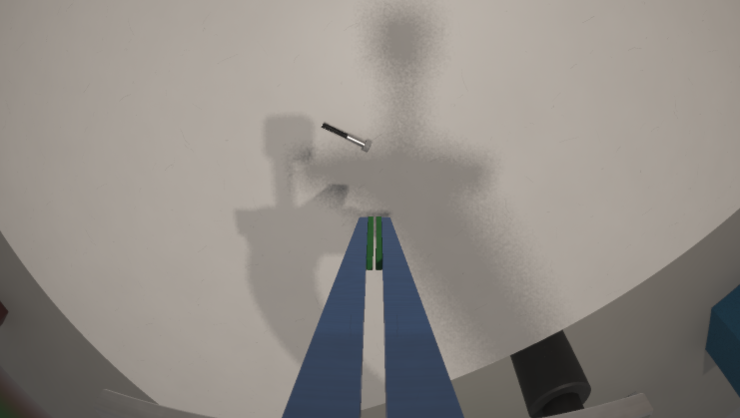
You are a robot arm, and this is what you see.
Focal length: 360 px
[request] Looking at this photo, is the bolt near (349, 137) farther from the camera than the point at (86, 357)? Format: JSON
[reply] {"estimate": false}
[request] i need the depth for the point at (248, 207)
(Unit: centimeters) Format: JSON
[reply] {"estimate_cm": 29}
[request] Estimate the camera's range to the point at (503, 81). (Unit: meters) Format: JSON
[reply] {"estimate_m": 0.23}
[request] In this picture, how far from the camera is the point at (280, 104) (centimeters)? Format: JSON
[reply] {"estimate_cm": 25}
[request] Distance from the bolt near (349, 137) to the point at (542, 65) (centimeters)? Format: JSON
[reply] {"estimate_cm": 15}
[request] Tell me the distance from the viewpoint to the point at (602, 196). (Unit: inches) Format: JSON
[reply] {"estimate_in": 11}
